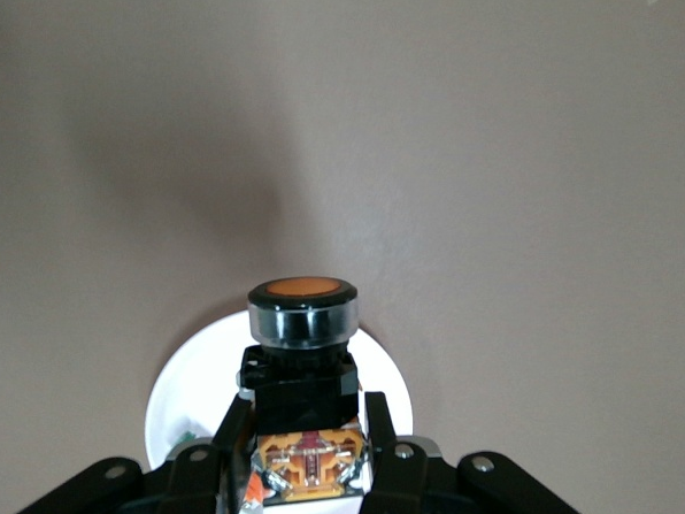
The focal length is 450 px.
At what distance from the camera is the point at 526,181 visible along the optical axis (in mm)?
313

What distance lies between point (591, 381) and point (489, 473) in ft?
0.96

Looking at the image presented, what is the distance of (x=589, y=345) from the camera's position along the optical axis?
13.38 inches

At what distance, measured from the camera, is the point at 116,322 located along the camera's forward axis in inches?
11.93

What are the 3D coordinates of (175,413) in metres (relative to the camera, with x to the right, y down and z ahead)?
(-0.116, 0.109, 0.308)

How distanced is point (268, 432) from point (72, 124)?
0.25m

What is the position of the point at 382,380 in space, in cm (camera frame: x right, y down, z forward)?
(2.8, 8.8, 32.0)

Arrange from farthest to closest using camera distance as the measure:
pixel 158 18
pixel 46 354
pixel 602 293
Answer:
1. pixel 602 293
2. pixel 46 354
3. pixel 158 18

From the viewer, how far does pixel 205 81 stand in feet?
0.93

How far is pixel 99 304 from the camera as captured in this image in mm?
300

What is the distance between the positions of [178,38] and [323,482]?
26.9cm

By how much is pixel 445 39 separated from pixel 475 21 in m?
0.02

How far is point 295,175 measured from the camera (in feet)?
0.98

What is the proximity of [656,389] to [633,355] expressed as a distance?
0.04 metres

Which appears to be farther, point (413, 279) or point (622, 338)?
point (622, 338)

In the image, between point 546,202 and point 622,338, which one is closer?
point 546,202

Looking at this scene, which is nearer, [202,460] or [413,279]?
[202,460]

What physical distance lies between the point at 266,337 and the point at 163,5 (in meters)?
0.24

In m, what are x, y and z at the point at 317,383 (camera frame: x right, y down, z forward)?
(-0.007, 0.038, 0.133)

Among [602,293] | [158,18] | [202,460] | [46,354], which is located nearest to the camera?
[202,460]

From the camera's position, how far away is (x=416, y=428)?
338 mm

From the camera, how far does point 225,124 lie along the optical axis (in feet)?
0.95

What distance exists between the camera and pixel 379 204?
307 millimetres
